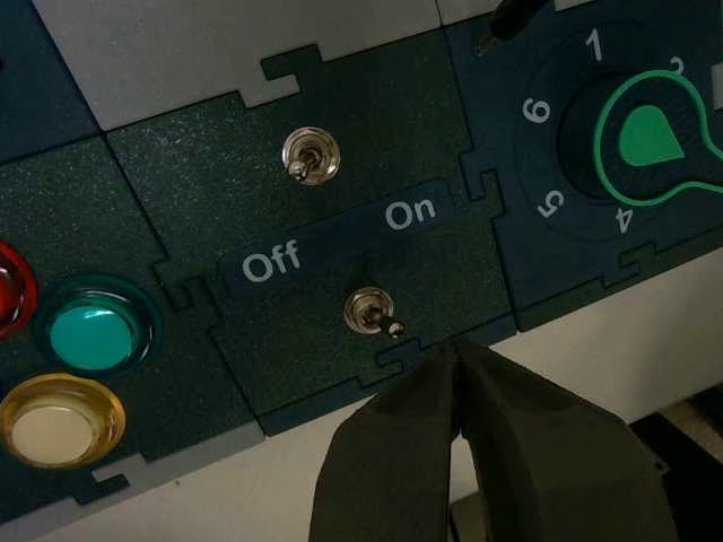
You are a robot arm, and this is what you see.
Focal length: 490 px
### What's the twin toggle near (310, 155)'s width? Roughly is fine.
2 cm.

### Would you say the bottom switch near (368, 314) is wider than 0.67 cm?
Yes.

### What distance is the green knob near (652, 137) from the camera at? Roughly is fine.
15 cm.

